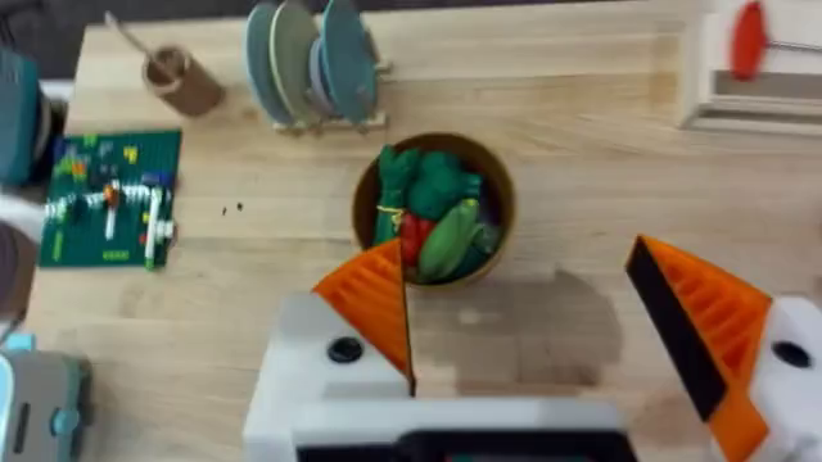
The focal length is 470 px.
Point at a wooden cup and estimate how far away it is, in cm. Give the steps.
Location: (193, 91)
Opposite edges: (165, 99), (199, 64)
Apparent size = √((199 - 165)² + (99 - 64)²) = 49 px
True size ≈ 5.3 cm
Distance = focal length · true size / apparent size = 470 · 5.3 / 49 = 50.8 cm
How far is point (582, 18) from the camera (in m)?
0.509
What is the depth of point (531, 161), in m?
0.485
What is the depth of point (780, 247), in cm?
43.2
